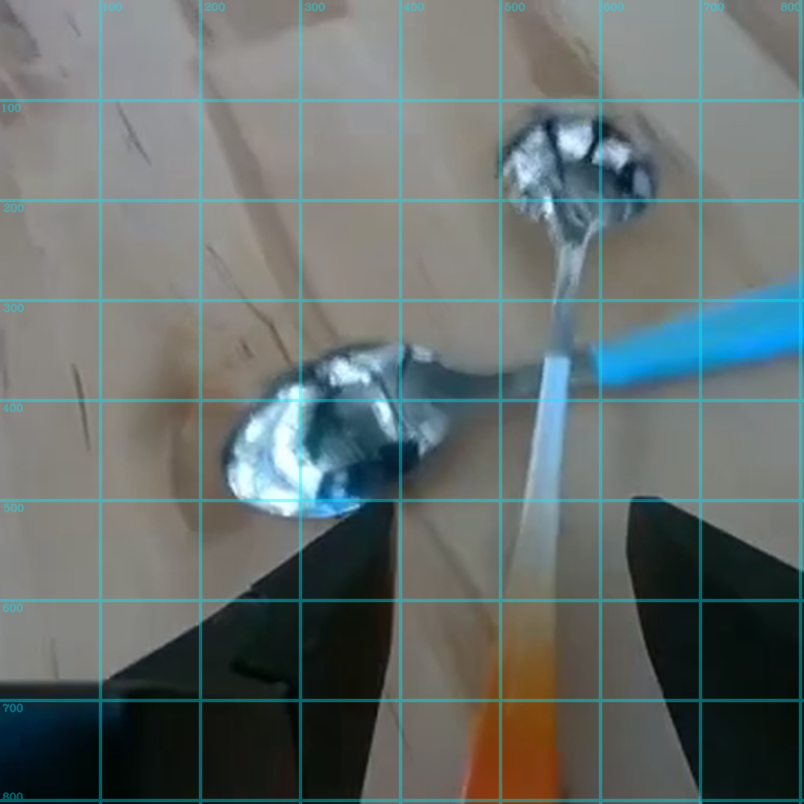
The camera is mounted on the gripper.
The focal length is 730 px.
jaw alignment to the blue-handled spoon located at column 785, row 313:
Right: 4.9 cm, up: 2.7 cm
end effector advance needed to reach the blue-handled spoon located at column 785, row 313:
3.1 cm
